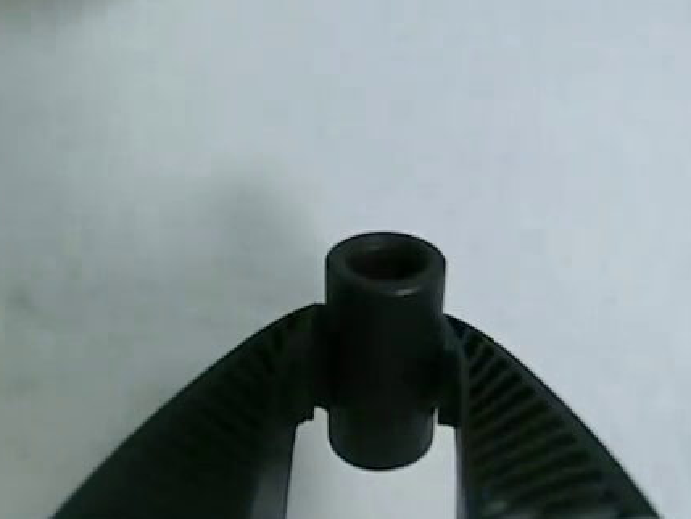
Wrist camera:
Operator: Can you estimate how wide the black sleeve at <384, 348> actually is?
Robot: I'd estimate 2.2 cm.
